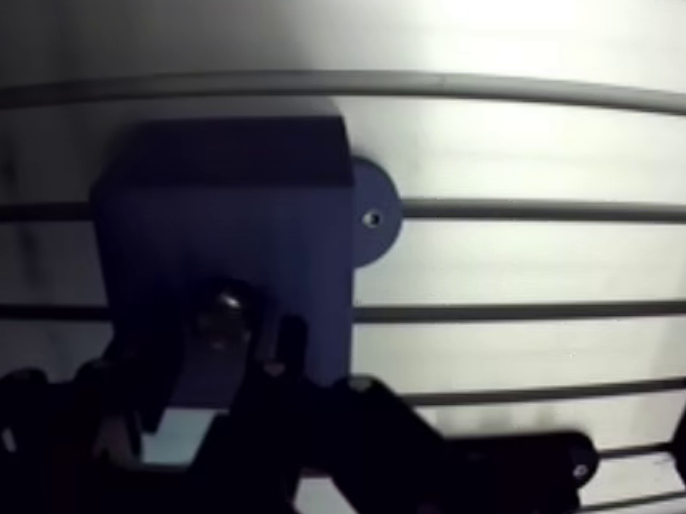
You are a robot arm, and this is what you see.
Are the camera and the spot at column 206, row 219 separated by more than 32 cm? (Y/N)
N.
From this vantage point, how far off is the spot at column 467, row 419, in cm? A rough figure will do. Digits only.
31
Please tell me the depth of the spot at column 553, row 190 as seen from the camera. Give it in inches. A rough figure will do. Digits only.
10
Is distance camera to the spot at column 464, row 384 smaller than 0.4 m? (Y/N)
Y.
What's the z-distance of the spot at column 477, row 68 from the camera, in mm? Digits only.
222
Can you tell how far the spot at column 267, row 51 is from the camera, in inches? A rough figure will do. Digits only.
9
